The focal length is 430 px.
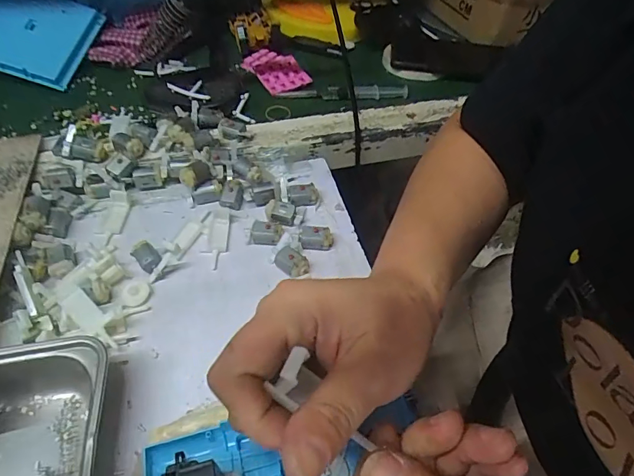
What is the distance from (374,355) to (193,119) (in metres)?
0.382

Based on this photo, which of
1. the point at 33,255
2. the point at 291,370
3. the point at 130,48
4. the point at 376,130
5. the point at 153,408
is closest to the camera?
the point at 291,370

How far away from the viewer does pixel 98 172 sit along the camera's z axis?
419 mm

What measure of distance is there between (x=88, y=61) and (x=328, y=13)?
1.120 feet

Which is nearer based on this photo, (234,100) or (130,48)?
(234,100)

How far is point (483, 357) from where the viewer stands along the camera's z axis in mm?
383

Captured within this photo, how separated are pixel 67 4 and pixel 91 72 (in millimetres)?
100

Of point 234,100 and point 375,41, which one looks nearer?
point 234,100

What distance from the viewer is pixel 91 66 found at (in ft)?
1.804

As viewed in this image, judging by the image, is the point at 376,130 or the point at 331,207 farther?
the point at 376,130

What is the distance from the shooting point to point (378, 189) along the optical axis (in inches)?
33.25

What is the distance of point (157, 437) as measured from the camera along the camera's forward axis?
10.07 inches

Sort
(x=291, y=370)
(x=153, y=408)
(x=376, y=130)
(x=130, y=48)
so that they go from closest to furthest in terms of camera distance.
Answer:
1. (x=291, y=370)
2. (x=153, y=408)
3. (x=376, y=130)
4. (x=130, y=48)

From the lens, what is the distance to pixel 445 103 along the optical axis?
0.517 metres

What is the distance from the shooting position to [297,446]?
145mm

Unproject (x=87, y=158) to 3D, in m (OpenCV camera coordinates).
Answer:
(-0.225, -0.078, 0.422)

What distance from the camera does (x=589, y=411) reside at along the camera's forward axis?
0.745 ft

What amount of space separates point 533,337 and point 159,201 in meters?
0.354

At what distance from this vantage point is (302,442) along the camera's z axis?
5.75 inches

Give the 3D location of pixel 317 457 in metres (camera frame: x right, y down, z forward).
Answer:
(0.000, 0.074, 0.144)

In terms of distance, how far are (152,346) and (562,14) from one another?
401 mm

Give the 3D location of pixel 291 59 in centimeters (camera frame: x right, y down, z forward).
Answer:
(-3.4, -23.9, 57.5)

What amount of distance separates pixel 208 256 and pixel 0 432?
0.186 m
